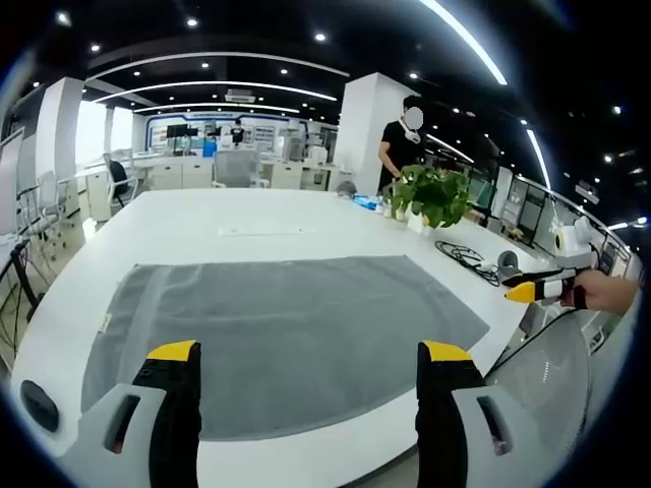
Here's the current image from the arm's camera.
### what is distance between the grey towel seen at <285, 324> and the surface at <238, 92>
688.3 centimeters

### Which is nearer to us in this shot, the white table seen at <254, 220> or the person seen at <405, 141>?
The white table

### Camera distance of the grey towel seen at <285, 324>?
30.4 centimeters

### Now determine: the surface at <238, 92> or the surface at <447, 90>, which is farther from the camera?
The surface at <238, 92>

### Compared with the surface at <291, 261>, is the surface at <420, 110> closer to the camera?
Nope

